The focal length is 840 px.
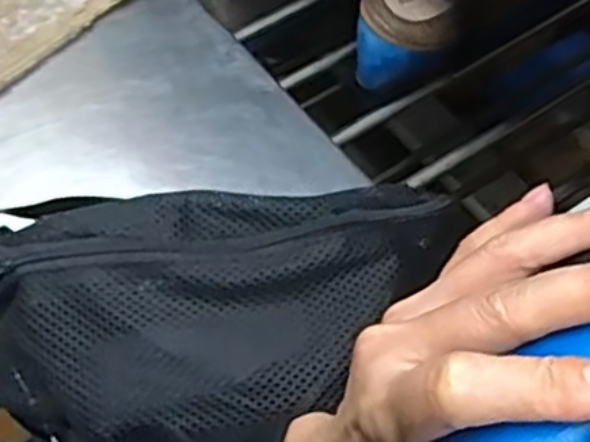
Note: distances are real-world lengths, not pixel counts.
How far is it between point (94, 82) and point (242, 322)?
253mm

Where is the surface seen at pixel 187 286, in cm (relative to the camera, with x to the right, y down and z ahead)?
(-5.2, 3.2, 40.7)

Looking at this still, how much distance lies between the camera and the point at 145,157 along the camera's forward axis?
54.9 centimetres

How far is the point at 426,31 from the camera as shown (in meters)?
0.58

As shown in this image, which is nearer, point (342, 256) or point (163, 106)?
point (342, 256)

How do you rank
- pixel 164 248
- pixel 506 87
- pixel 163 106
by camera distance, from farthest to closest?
pixel 506 87, pixel 163 106, pixel 164 248

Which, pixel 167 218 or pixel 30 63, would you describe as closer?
pixel 167 218

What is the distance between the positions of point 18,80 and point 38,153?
0.06 meters

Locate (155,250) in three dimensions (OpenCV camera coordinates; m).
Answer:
(-0.067, 0.014, 0.407)

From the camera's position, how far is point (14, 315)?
1.354 feet

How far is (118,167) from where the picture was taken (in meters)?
0.55

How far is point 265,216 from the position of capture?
0.42 meters

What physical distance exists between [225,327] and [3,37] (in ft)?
1.04

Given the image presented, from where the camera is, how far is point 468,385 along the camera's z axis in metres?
0.20

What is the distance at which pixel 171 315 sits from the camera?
407mm

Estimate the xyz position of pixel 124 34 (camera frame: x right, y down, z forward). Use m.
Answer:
(-0.124, -0.136, 0.608)

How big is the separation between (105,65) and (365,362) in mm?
403

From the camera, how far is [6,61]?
1.915 ft

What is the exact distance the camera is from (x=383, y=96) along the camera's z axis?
0.62 metres

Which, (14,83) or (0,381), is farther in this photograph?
(14,83)

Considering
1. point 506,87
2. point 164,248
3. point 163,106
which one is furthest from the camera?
point 506,87

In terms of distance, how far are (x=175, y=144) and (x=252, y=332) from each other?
0.19 m

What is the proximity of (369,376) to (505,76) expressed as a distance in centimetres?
78.1
